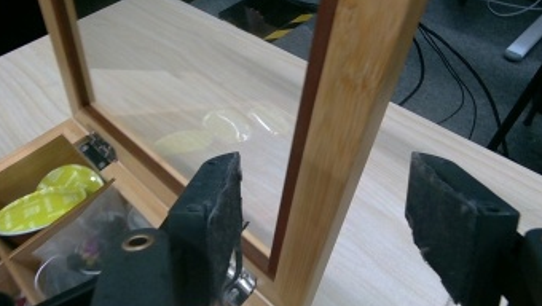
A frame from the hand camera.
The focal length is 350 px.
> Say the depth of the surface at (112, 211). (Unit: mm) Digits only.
225
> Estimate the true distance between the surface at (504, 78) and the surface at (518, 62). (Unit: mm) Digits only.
133
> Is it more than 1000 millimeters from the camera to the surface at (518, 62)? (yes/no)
Yes
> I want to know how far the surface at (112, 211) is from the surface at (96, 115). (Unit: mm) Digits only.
73
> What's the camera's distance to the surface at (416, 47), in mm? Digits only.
1449
